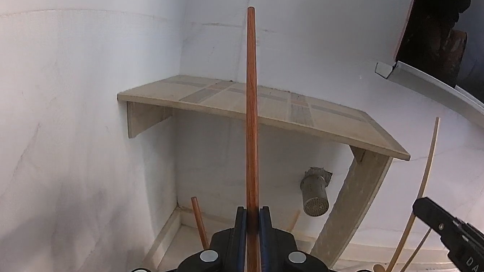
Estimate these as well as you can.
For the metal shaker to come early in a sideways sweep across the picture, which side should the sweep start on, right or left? right
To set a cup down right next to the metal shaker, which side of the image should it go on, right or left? right
